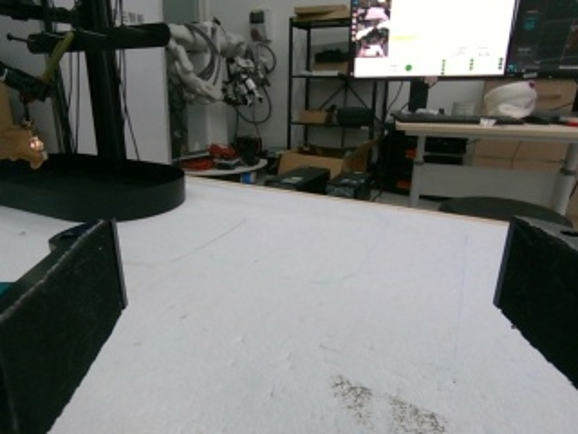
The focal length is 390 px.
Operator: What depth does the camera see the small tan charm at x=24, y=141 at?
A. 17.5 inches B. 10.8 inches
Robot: A
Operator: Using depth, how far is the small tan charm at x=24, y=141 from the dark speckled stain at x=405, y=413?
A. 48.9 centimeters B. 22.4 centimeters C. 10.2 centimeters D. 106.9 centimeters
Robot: A
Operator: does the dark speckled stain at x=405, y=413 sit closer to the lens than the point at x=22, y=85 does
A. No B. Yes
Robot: B
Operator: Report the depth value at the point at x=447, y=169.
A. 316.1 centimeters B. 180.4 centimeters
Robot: B
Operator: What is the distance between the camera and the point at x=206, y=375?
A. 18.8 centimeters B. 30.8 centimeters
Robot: A
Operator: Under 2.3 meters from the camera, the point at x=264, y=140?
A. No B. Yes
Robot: A
